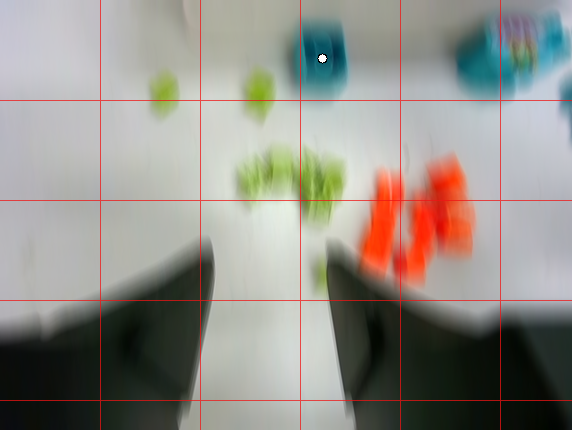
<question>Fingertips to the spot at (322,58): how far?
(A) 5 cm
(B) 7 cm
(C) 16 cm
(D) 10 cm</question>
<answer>(C) 16 cm</answer>
